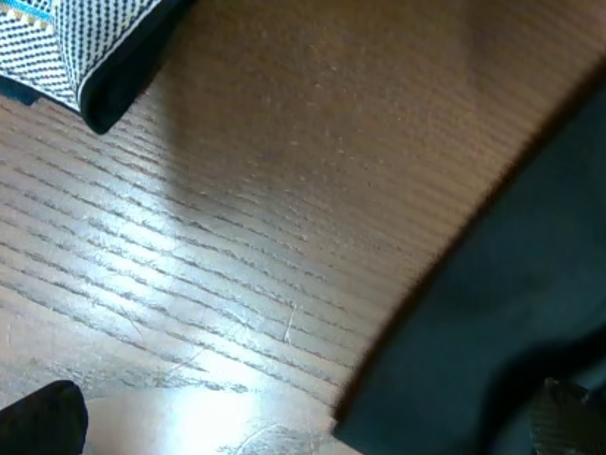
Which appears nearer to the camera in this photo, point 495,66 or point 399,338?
point 495,66

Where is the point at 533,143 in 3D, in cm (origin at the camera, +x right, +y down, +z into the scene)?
(8.2, -3.0, 16.7)

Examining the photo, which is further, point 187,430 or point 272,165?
point 187,430

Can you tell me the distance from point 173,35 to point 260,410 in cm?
14.1

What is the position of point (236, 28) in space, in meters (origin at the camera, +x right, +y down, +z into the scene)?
(-0.020, -0.060, 0.145)

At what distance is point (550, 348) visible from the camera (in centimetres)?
18.7

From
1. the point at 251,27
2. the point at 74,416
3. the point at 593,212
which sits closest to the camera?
the point at 74,416

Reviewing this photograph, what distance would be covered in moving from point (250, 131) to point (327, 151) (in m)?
0.03

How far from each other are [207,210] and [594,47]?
14.2 centimetres

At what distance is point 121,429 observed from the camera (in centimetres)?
18.6

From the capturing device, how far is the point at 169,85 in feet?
0.49

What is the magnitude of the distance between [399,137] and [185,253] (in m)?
0.08

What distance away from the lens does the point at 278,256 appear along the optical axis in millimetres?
170

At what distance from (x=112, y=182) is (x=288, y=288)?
0.07 meters

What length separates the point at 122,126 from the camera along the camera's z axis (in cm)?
15.1

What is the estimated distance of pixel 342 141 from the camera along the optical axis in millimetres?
160

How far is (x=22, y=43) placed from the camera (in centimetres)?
12.7

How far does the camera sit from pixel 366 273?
17.6cm

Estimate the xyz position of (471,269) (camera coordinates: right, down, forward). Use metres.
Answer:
(0.063, 0.016, 0.175)

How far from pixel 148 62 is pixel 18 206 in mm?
65

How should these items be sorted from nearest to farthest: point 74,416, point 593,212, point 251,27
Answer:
point 74,416 < point 251,27 < point 593,212

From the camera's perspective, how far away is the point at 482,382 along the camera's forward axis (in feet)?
0.63

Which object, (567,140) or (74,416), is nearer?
(74,416)
